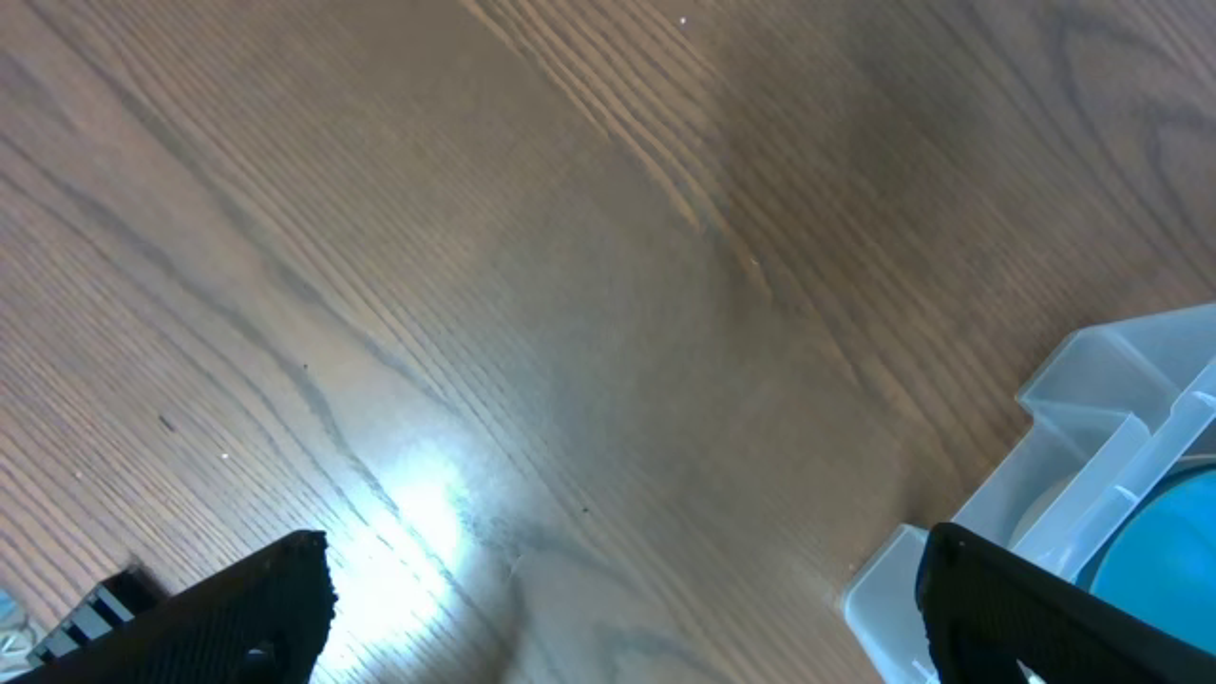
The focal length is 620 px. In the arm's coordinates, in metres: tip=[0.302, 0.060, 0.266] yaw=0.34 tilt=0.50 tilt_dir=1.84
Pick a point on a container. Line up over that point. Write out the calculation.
Container: pixel (1116, 398)
Going straight down, the gripper lands at: (591, 417)
Gap right in the picture ~ 0.320 m
Gap up in the picture ~ 0.016 m
Picture right, in the arm's axes = (cos(yaw), sin(yaw)) = (cos(0.34), sin(0.34)) = (0.943, 0.333)
Picture up, in the arm's axes = (-sin(yaw), cos(yaw)) = (-0.333, 0.943)
Move = gap right * picture right + gap up * picture up = 0.320 * (0.943, 0.333) + 0.016 * (-0.333, 0.943) = (0.296, 0.122) m
Goal = tip + move = (0.302, 0.060) + (0.296, 0.122) = (0.598, 0.182) m
Distance to move = sqrt(0.296**2 + 0.122**2) = 0.320 m
Lined up to begin with (within 0.02 m)? 0.320 >= 0.02, so no
